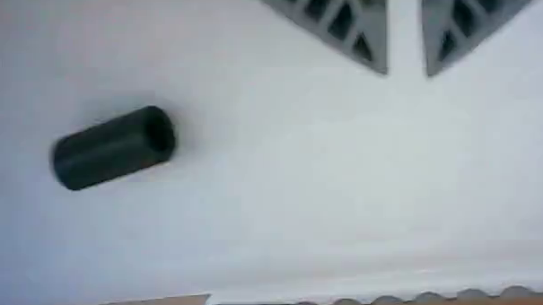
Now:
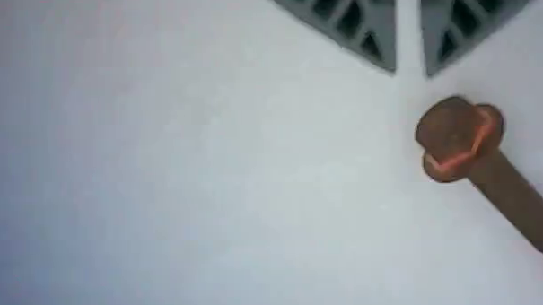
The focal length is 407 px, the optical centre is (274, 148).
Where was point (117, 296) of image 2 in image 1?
out of view
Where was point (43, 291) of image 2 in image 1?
out of view
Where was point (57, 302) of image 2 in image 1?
out of view
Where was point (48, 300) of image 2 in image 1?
out of view
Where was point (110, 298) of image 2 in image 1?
out of view
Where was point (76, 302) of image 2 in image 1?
out of view
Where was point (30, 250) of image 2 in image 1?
out of view
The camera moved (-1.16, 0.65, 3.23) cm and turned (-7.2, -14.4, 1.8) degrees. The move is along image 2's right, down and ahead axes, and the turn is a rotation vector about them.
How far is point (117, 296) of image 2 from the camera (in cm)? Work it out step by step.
Same point in image 1: out of view, so can't triangulate
Depth by eye ≈ 16.7 cm
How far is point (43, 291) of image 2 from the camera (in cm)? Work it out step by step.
Same point in image 1: out of view, so can't triangulate
Depth by eye ≈ 17.0 cm
